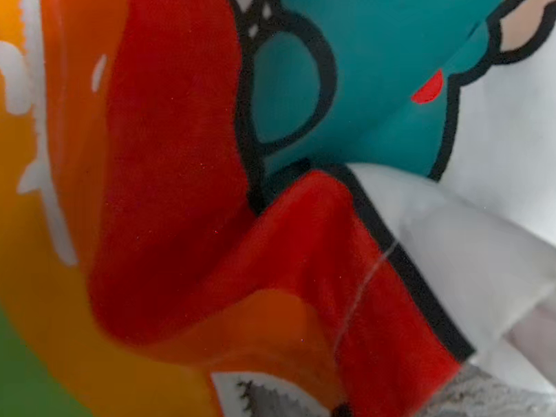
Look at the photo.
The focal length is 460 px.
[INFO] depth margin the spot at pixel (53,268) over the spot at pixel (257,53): 0.036 meters.
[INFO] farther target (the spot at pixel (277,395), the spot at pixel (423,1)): The spot at pixel (277,395).
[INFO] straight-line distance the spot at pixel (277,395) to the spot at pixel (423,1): 0.109 meters.
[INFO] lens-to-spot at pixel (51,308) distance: 0.145 meters.
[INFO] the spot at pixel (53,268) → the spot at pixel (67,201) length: 0.018 meters.
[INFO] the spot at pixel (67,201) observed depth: 0.141 meters.
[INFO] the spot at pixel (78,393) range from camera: 0.148 meters.
